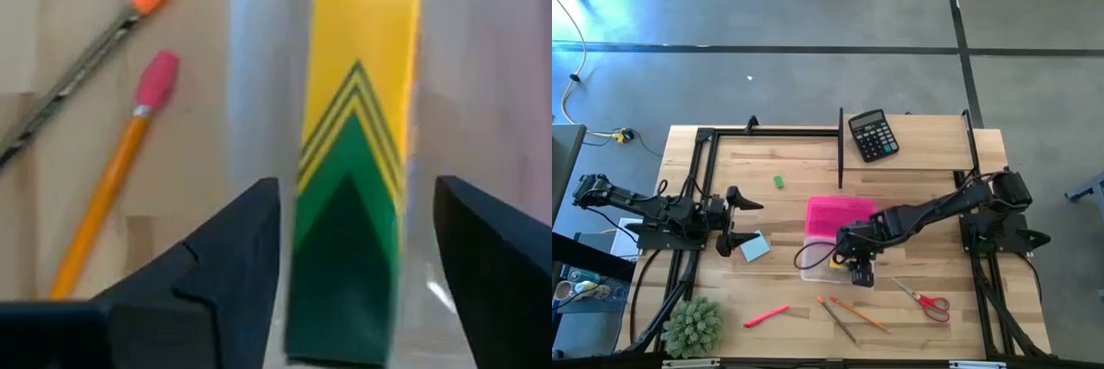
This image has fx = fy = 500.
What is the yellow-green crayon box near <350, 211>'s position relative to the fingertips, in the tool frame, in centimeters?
Move 0.4 cm left, 0.1 cm down and 0.5 cm back.

